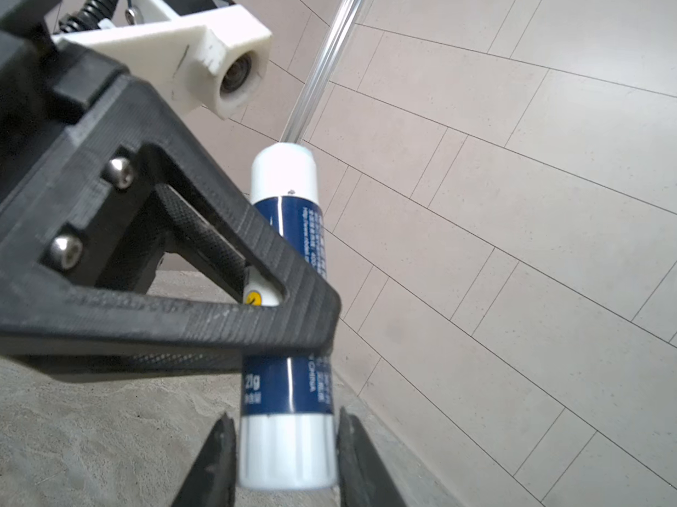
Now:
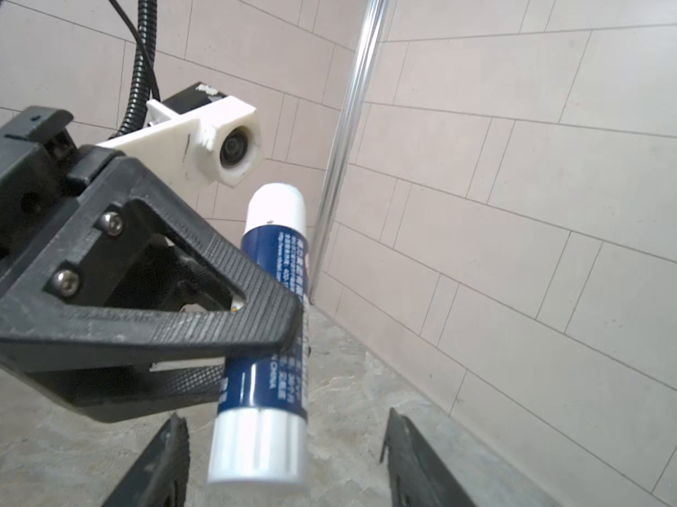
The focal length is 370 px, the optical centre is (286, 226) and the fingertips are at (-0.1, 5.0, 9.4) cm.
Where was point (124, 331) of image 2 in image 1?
[150, 324]
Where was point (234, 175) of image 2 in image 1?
[229, 106]
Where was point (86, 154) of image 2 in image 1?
[78, 60]
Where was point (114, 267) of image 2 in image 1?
[115, 227]
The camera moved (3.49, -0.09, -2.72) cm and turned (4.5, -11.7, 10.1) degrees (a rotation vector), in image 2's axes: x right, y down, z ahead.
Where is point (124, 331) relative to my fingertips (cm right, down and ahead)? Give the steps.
Match in image 1: (150, 324)
Lens distortion: small
With the camera's turn undone = (150, 324) rotated by (-4.5, 11.7, -10.1) degrees = (249, 366)
Disparity in x = 249 - 124 = 125 px
Pixels from centre = 249 - 286 = -37 px
Depth = (focal length · move right - pixels from centre · move ahead) / disparity = (370 · 3.49 - (-37) · (-2.72)) / 125 = (1291.3 - 100.64) / 125 = 1190.66 / 125 = 9.5 cm
Right of the camera ≈ -4.1 cm
Down from the camera ≈ 2.5 cm
From the fingertips = (right, down, depth) - fingertips = (-4.1, 2.5, 9.5) - (-0.1, 5.0, 9.4) = (-4.0, -2.5, 0.1) cm
Between the fingers? no
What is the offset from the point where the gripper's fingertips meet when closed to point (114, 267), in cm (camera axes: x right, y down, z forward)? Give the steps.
Match in image 1: (115, 227)
Lens distortion: small
With the camera's turn undone = (115, 227) rotated by (-4.5, 11.7, -10.1) degrees = (204, 277)
Disparity in x = 204 - 114 = 90 px
Pixels from centre = 204 - 286 = -82 px
Depth = (focal length · move right - pixels from centre · move ahead) / disparity = (370 · 3.49 - (-82) · (-2.72)) / 90 = (1291.3 - 223.04) / 90 = 1068.26 / 90 = 11.9 cm
Right of the camera = (x - centre x) · depth / focal length = (114 - 286) · 11.9 / 370 = -5.5 cm
Down from the camera = (y - centre y) · depth / focal length = (267 - 226) · 11.9 / 370 = 1.3 cm
From the fingertips = (right, down, depth) - fingertips = (-5.5, 1.3, 11.9) - (-0.1, 5.0, 9.4) = (-5.4, -3.7, 2.5) cm
Between the fingers? no
